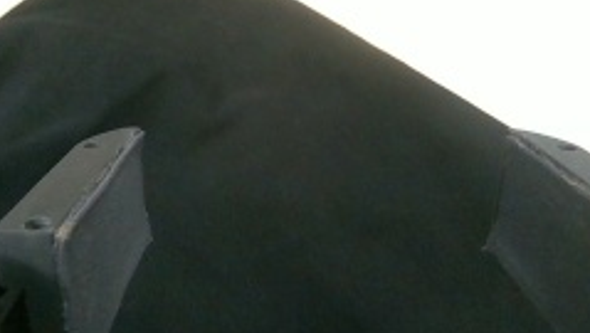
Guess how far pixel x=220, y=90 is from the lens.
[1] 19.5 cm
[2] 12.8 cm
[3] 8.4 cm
1

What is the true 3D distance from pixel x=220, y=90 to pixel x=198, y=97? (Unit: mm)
9 mm.

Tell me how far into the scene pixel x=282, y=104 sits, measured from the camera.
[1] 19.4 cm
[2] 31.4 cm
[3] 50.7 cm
1

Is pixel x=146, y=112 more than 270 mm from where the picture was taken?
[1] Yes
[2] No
2

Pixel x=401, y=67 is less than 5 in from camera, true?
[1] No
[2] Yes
1

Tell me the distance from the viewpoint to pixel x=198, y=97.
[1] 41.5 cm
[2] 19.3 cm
2

